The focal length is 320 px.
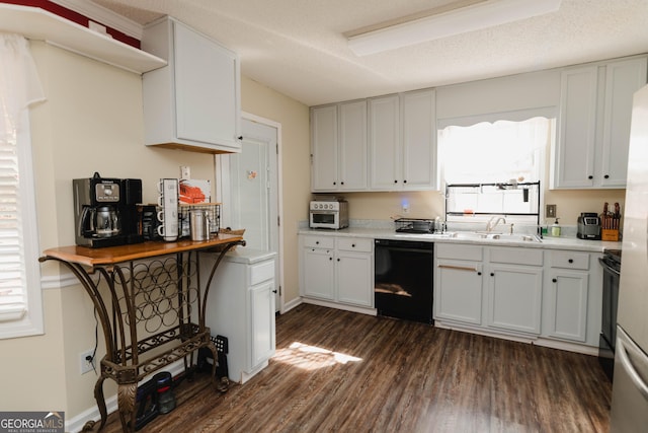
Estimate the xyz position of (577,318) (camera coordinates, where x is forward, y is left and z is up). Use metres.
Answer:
(2.72, -2.16, -0.87)

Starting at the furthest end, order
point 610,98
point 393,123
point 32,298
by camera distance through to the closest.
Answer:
point 393,123, point 610,98, point 32,298

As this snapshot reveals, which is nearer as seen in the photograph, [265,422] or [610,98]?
[265,422]

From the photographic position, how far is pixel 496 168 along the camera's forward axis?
11.6ft

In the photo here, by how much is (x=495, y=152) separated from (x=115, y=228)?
11.8 feet

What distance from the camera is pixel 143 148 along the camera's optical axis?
226 cm

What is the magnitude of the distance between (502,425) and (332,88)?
326 cm

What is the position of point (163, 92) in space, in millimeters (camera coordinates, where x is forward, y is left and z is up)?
(2150, 1080, 831)

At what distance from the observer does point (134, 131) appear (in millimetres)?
2201

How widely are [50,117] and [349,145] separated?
2.91 metres

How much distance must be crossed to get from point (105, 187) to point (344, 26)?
73.9 inches

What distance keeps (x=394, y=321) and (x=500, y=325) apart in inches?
40.2

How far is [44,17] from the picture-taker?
1533 millimetres

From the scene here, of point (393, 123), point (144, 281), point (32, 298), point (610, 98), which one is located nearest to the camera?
point (32, 298)

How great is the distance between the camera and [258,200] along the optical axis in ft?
11.1

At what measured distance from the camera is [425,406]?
6.89 feet

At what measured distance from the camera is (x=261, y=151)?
11.1 feet

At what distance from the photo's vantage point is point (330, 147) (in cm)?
412

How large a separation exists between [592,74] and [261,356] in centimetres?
373

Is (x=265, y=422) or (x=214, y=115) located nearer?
(x=265, y=422)

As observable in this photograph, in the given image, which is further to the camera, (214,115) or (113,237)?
(214,115)

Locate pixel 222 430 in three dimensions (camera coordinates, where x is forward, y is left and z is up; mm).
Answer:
(1893, 603, -1265)

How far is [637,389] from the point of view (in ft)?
4.37
